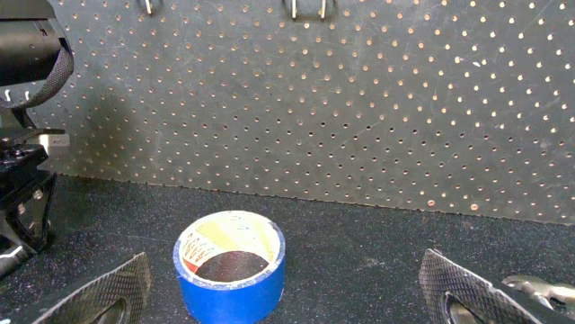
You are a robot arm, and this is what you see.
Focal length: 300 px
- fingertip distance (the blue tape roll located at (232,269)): 19.4 centimetres
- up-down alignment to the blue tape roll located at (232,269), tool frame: 14.2 centimetres down
